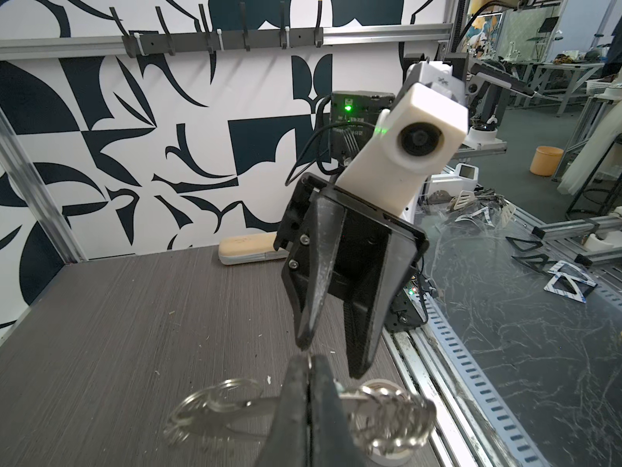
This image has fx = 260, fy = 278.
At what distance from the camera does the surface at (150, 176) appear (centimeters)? Approximately 65.2 cm.
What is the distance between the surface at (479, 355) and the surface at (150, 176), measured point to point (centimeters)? Just about 79.3 cm.
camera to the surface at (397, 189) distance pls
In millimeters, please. That's 166 mm.
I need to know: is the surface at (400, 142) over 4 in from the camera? Yes.
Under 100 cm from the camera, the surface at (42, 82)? Yes.
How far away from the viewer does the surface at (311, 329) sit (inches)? Looks like 4.5 in.
